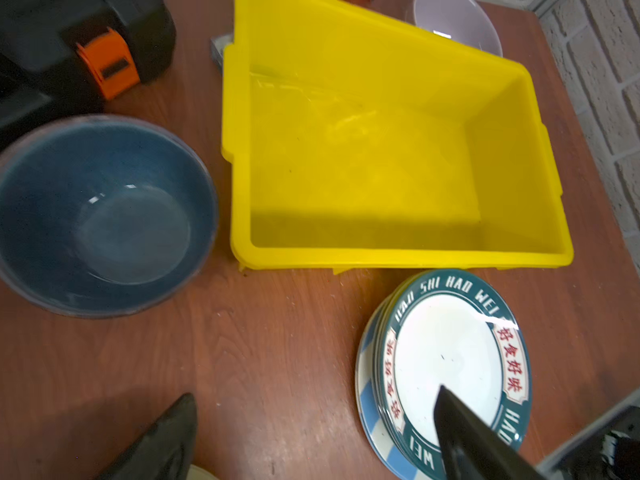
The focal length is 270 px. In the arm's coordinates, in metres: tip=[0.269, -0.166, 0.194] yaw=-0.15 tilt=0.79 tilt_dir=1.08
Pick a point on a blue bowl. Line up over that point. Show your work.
Blue bowl: at (96, 211)
Where the gripper would land: (255, 357)
Offset right in the image ~ -0.144 m
Offset up in the image ~ 0.119 m
Image right, in the arm's axes = (cos(yaw), sin(yaw)) = (cos(-0.15), sin(-0.15)) = (0.989, -0.149)
Image up, in the arm's axes = (-sin(yaw), cos(yaw)) = (0.149, 0.989)
Move = offset right * image right + offset up * image up = -0.144 * (0.989, -0.149) + 0.119 * (0.149, 0.989) = (-0.125, 0.139) m
Target = tip + move = (0.269, -0.166) + (-0.125, 0.139) = (0.144, -0.027) m
Length of the move = sqrt((-0.125)**2 + 0.139**2) = 0.187 m
Lined up before the move (within 0.02 m)? 0.187 >= 0.02, so no
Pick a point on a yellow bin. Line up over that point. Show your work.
Yellow bin: at (386, 145)
Where the gripper would land: (255, 357)
Offset right in the image ~ 0.161 m
Offset up in the image ~ 0.249 m
Image right, in the arm's axes = (cos(yaw), sin(yaw)) = (cos(-0.15), sin(-0.15)) = (0.989, -0.149)
Image up, in the arm's axes = (-sin(yaw), cos(yaw)) = (0.149, 0.989)
Move = offset right * image right + offset up * image up = 0.161 * (0.989, -0.149) + 0.249 * (0.149, 0.989) = (0.196, 0.222) m
Target = tip + move = (0.269, -0.166) + (0.196, 0.222) = (0.465, 0.056) m
Length of the move = sqrt(0.196**2 + 0.222**2) = 0.296 m
Lined up before the move (within 0.02 m)? 0.296 >= 0.02, so no
